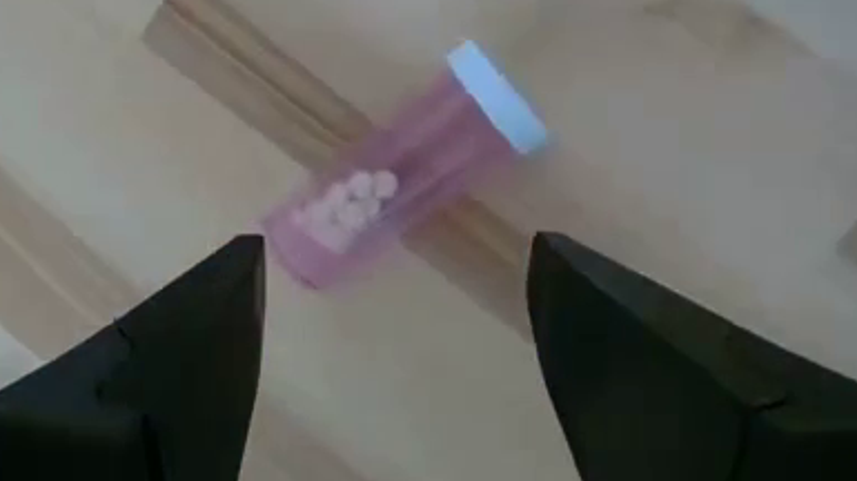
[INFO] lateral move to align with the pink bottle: 0.6 cm right
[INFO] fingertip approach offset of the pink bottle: 6.2 cm
